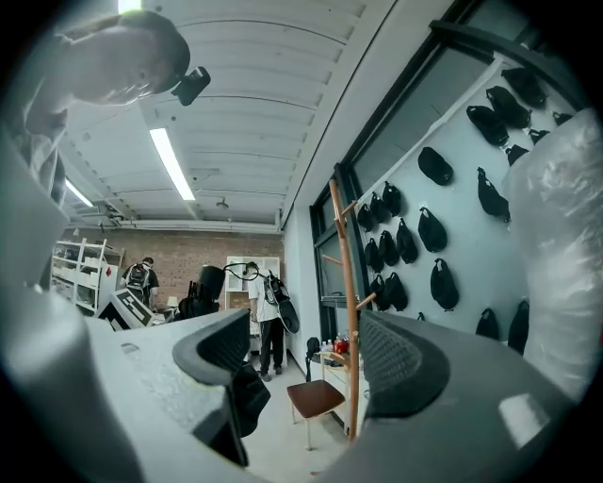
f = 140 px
Compute the depth of the spot at pixel (288,351) in camera coordinates.
1. 238 cm 2. 368 cm 3. 153 cm
1.
Compute the depth of the spot at pixel (258,238) in camera coordinates.
1. 317 cm 2. 147 cm
1.
Compute the depth of the spot at pixel (187,128) in camera coordinates.
1. 112 cm 2. 68 cm 3. 301 cm 4. 184 cm
1.
Compute the depth of the spot at pixel (256,184) in camera coordinates.
1. 419 cm 2. 224 cm 3. 63 cm 4. 119 cm
2.
Compute the depth of the spot at pixel (325,266) in camera coordinates.
1. 194 cm 2. 1611 cm 3. 795 cm 4. 393 cm
1.
